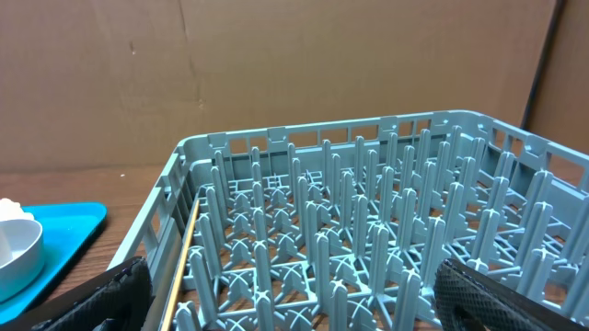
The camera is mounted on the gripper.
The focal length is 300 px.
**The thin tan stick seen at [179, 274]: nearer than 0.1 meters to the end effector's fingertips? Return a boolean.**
False

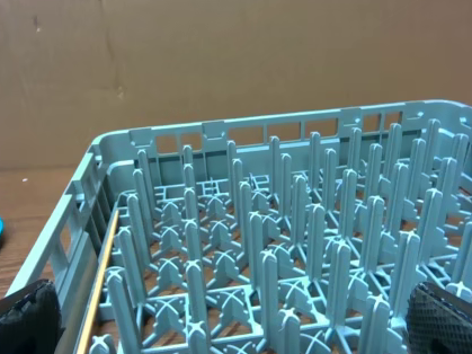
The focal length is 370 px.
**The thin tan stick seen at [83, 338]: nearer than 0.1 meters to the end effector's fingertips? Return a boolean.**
False

